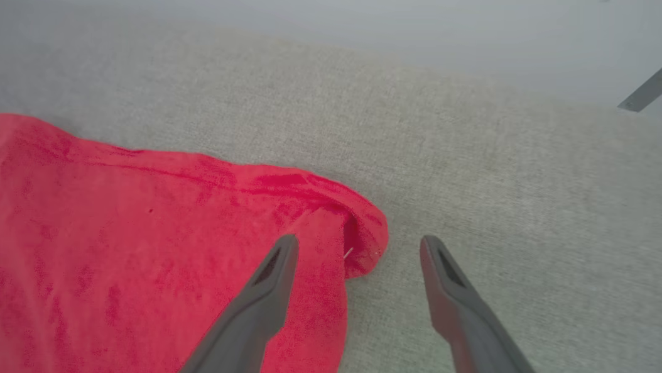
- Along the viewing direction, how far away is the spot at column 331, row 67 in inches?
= 9.4
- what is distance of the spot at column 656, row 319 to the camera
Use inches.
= 6.1
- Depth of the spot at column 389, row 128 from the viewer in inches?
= 8.3
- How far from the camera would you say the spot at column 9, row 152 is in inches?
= 8.4
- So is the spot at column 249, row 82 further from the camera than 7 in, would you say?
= Yes
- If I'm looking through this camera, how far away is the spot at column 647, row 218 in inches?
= 6.9
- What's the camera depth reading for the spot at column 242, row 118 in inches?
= 8.7
